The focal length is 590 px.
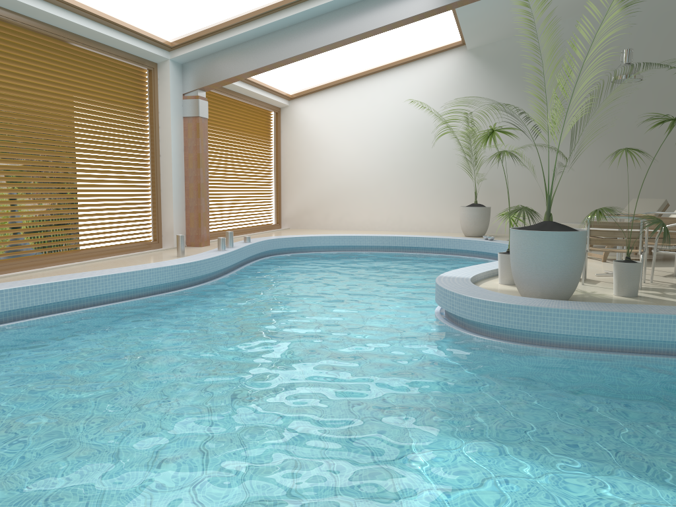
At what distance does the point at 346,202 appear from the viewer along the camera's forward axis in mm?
14350

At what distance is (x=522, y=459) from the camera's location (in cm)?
272

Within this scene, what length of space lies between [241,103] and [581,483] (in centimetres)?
1193

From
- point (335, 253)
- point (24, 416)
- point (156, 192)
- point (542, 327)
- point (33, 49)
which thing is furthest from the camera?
point (335, 253)

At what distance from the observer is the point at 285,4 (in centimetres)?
867

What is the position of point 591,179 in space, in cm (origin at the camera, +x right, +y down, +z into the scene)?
(553, -162, 1276)

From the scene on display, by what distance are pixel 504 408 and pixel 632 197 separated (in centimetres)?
1086

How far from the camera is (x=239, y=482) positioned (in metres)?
2.49

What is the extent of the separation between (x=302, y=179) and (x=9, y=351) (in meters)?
10.6

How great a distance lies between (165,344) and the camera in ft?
15.5

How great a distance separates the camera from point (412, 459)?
2722mm

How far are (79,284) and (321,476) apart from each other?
169 inches

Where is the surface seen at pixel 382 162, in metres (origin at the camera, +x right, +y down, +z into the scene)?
(1.07, -2.17, 14.00)

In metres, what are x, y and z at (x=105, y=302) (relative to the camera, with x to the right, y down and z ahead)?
(-2.52, 0.53, 6.35)

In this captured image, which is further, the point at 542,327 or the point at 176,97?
the point at 176,97

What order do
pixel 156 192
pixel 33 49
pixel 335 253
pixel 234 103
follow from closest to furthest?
pixel 33 49, pixel 156 192, pixel 335 253, pixel 234 103

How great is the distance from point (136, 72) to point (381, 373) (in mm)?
7465

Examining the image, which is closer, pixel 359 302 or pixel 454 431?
pixel 454 431

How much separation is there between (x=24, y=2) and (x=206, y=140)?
3.80 meters

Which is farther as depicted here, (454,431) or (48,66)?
(48,66)

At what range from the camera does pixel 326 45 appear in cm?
906

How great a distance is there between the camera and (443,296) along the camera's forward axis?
550cm

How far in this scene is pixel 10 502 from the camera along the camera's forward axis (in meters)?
2.33
